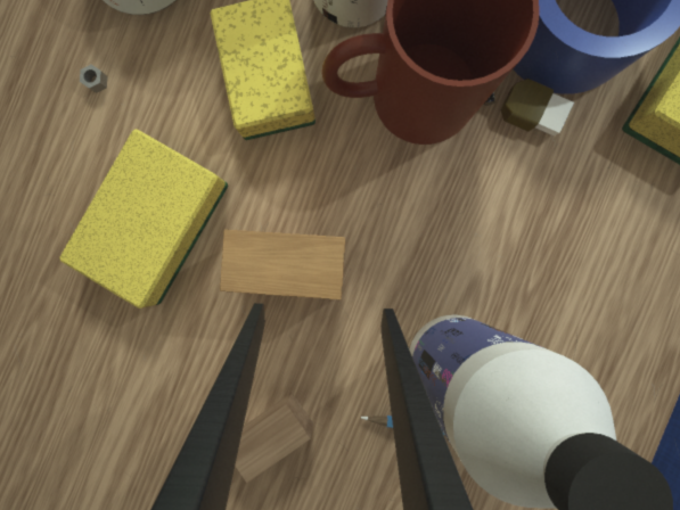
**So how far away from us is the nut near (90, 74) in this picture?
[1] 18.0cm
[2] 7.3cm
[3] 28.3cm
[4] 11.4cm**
3

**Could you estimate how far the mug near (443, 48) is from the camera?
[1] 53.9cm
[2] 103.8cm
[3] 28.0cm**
3

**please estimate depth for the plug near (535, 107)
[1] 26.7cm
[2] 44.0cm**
1

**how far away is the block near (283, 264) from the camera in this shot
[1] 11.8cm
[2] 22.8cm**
2

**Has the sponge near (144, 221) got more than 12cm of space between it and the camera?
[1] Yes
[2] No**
1

